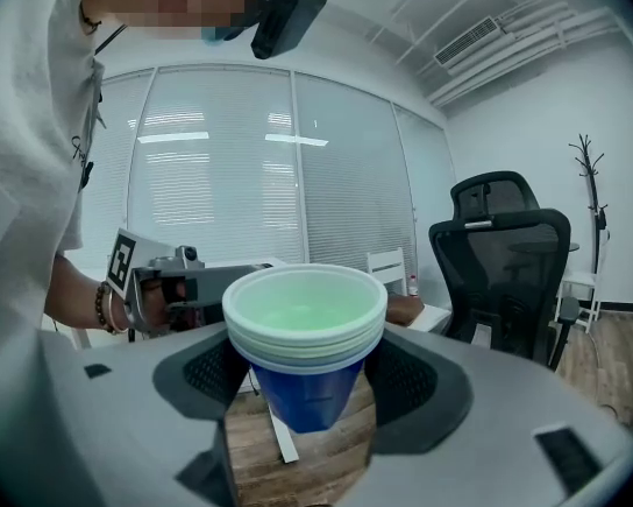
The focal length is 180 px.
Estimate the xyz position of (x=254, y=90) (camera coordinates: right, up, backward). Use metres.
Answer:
(-0.442, 1.161, -0.917)

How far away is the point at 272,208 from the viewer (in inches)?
40.67

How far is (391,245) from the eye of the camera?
139.7 centimetres

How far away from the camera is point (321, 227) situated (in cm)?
113.6

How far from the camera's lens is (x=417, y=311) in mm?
1007

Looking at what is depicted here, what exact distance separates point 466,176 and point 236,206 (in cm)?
271.1

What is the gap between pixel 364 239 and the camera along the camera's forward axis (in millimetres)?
1281

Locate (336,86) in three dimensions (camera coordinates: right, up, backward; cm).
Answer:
(19.7, 145.0, -116.3)

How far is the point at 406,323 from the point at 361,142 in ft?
4.41

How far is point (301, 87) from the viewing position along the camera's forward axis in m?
1.04

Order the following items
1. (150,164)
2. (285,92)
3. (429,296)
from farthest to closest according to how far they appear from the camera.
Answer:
(429,296) > (285,92) > (150,164)

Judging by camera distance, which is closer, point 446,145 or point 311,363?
point 311,363

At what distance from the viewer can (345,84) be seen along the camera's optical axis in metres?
1.18

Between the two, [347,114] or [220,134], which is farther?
[347,114]

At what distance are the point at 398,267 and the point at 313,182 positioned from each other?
2.985 ft

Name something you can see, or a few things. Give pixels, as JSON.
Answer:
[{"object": "office chair", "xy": [505, 259]}]

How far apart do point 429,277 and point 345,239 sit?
1.12 metres

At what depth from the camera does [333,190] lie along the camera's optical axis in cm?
116.0
